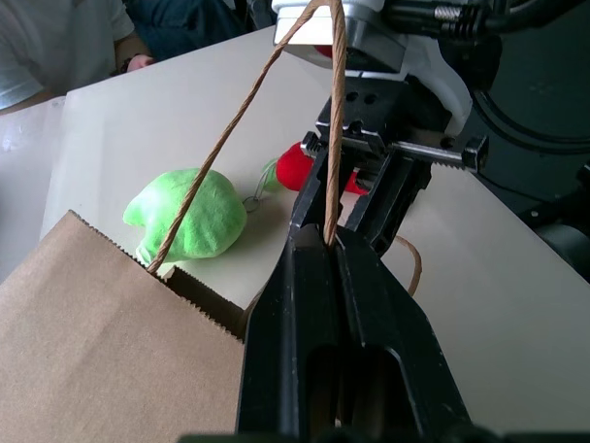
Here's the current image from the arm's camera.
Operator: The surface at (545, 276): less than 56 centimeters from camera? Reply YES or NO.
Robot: YES.
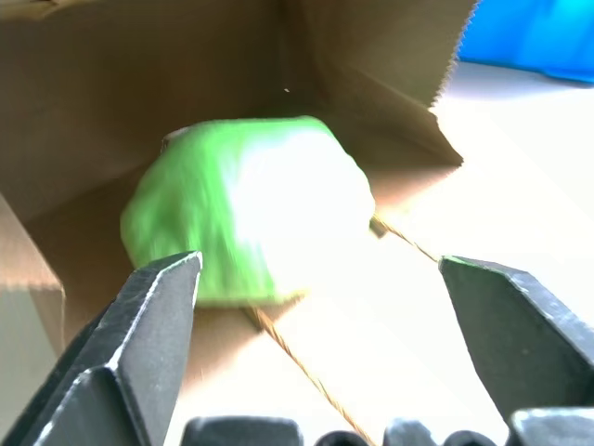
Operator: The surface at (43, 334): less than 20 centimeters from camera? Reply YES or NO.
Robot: YES.
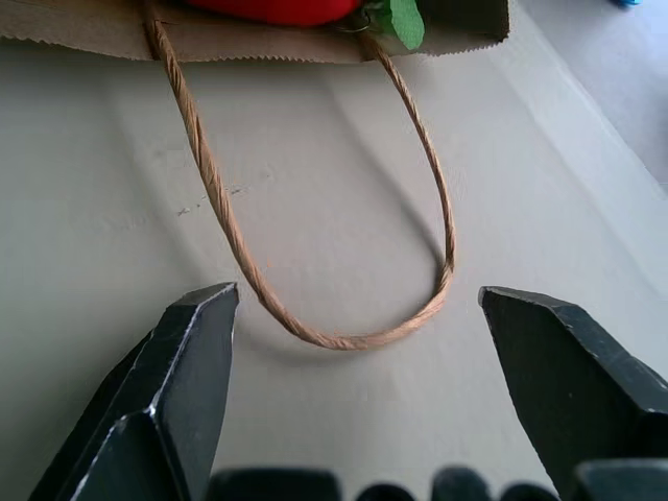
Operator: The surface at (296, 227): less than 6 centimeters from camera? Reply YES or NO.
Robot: NO.
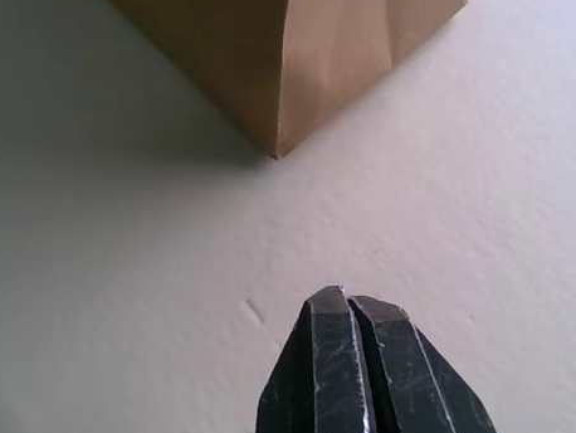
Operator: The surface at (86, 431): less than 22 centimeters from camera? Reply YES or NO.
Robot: YES.
